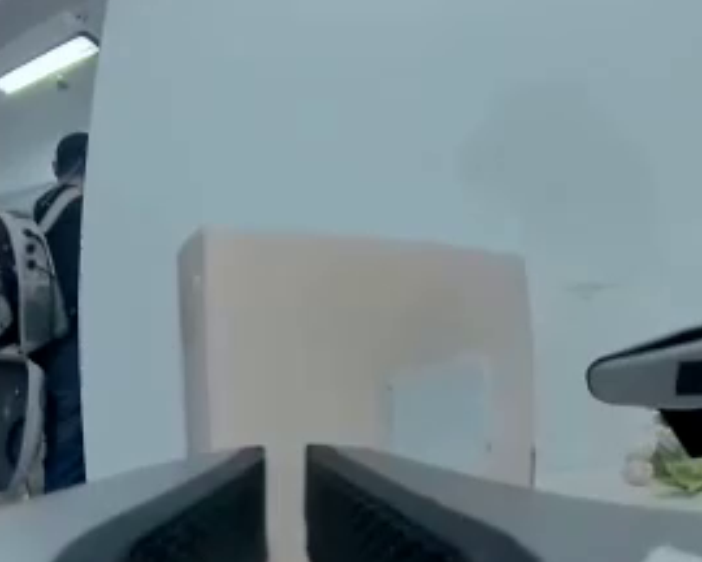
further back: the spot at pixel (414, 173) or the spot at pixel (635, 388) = the spot at pixel (414, 173)
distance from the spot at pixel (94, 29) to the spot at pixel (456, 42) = 2909 millimetres
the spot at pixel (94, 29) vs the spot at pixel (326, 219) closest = the spot at pixel (326, 219)
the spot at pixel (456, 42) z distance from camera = 652 millimetres
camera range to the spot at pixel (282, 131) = 695 millimetres
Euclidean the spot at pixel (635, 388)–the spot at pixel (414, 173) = 524 millimetres
